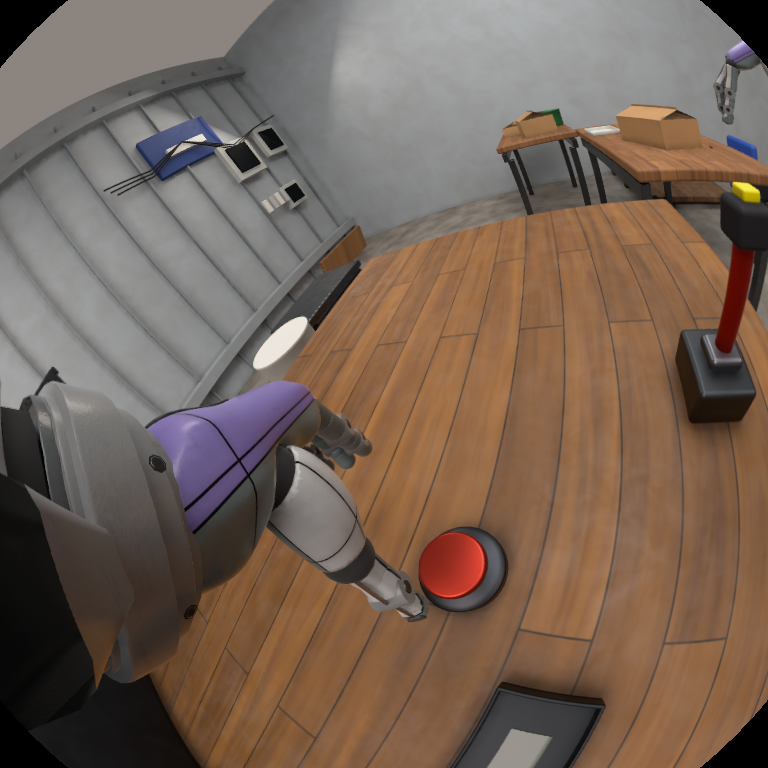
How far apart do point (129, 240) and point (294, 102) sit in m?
3.28

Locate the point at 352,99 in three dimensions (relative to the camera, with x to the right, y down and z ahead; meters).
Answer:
(-0.447, -4.040, 2.878)

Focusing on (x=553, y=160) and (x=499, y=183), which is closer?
(x=553, y=160)

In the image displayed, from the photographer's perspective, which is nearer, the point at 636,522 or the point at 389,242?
the point at 636,522

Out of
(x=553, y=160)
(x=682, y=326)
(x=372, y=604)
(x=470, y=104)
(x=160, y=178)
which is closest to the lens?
(x=372, y=604)

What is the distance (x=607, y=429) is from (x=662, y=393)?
0.325 ft

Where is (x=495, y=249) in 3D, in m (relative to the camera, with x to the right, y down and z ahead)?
(0.296, -0.357, 0.703)

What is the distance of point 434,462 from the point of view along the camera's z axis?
403 mm

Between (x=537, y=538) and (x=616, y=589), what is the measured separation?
110mm

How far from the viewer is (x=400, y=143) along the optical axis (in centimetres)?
331.4

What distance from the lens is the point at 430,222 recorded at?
3846 millimetres

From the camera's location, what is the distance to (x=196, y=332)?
2855mm

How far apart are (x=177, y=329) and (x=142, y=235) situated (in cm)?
118.2

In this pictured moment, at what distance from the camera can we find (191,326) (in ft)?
9.20

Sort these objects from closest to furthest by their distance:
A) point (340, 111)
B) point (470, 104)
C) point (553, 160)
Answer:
point (470, 104) → point (553, 160) → point (340, 111)

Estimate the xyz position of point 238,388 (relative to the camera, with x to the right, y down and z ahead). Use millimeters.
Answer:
(-1731, 54, 3283)

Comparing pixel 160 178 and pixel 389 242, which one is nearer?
pixel 160 178

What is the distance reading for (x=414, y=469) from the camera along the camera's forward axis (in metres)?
0.41

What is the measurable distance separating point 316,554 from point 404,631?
0.954ft

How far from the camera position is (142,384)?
2.36 metres

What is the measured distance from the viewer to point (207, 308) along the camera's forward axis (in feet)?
9.68

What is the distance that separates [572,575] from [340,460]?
0.859ft

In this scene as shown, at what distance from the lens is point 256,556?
1.445 ft
